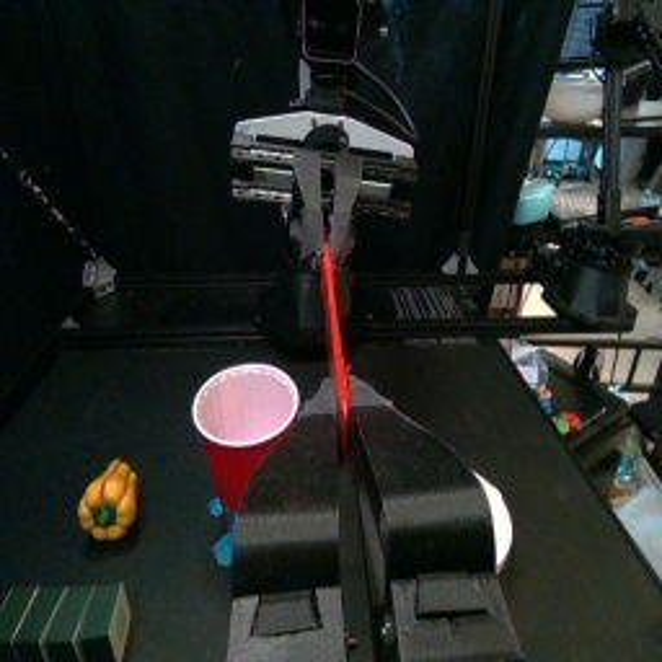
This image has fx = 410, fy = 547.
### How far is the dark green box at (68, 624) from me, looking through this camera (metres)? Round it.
Approximately 0.30 metres.

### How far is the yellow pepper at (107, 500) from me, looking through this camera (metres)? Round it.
Approximately 0.38 metres.

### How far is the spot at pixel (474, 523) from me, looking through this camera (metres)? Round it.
Approximately 0.07 metres.

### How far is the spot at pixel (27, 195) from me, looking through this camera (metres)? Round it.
Approximately 0.59 metres.

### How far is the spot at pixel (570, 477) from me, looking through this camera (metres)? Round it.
Approximately 0.46 metres.

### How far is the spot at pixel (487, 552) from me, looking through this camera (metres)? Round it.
Approximately 0.07 metres.

